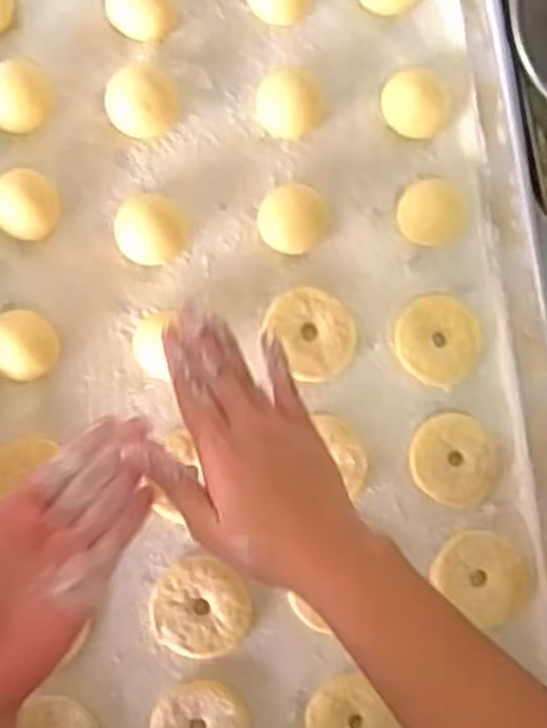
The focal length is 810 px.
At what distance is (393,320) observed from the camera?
548 mm

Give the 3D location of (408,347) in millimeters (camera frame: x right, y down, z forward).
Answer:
(89, -10, 546)

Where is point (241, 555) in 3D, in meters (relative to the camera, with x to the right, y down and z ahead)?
(-0.016, 0.097, 0.404)

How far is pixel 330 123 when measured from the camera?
56.8cm

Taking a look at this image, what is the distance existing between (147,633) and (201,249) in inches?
9.82

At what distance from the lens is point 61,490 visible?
0.410 meters

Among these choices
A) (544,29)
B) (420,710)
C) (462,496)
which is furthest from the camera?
(544,29)

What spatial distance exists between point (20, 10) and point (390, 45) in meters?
0.253

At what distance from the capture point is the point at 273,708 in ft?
1.615

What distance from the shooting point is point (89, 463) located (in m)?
0.417

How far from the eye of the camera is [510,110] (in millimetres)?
549

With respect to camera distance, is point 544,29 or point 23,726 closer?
point 23,726

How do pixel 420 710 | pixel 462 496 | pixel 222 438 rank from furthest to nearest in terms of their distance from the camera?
pixel 462 496 > pixel 222 438 > pixel 420 710

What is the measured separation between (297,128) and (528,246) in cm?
17.0

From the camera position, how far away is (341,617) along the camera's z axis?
39.5 centimetres

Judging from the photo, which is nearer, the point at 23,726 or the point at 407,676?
the point at 407,676

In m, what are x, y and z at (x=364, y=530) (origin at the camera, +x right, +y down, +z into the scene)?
(0.046, 0.084, 0.409)

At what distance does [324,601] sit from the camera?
397 millimetres

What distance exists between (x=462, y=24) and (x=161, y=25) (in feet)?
0.679

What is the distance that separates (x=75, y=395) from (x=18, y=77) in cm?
19.8

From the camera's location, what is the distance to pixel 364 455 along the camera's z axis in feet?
1.723

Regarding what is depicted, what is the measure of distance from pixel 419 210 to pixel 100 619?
0.335 metres

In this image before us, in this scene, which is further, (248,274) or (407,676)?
(248,274)
